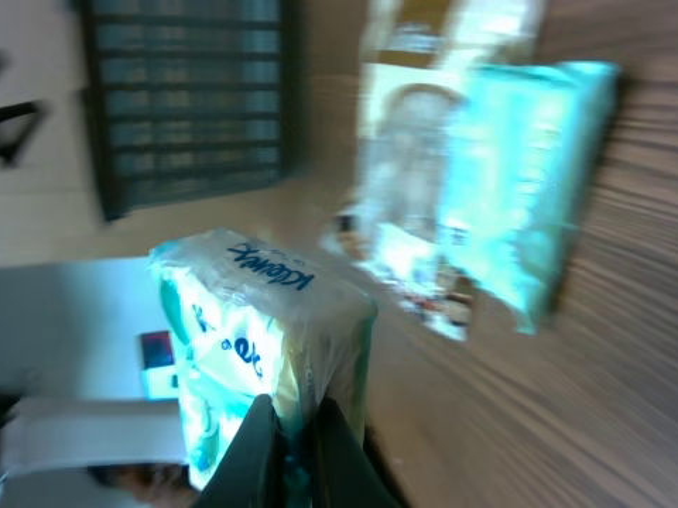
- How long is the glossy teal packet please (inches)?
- roughly 4.4 in
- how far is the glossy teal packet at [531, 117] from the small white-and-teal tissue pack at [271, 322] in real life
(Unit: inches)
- roughly 6.2 in
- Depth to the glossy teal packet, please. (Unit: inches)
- roughly 7.5 in
